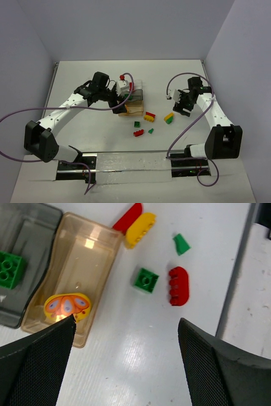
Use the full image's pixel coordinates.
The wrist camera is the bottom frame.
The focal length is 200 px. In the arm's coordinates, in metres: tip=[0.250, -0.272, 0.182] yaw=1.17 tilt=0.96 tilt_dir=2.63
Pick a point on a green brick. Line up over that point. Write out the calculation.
Green brick: at (6, 269)
Going straight down, the gripper lands at: (112, 316)
Offset right in the picture ~ -0.153 m
Offset up in the picture ~ 0.064 m
Picture right, in the arm's axes = (cos(yaw), sin(yaw)) = (cos(1.17), sin(1.17)) = (0.390, 0.921)
Picture up, in the arm's axes = (-sin(yaw), cos(yaw)) = (-0.921, 0.390)
Move = offset right * picture right + offset up * picture up = -0.153 * (0.390, 0.921) + 0.064 * (-0.921, 0.390) = (-0.119, -0.116) m
New position = tip + move = (0.250, -0.272) + (-0.119, -0.116) = (0.131, -0.388) m
Distance to move = sqrt((-0.119)**2 + (-0.116)**2) = 0.166 m
Lined up to begin with (within 0.02 m)? 0.166 >= 0.02, so no
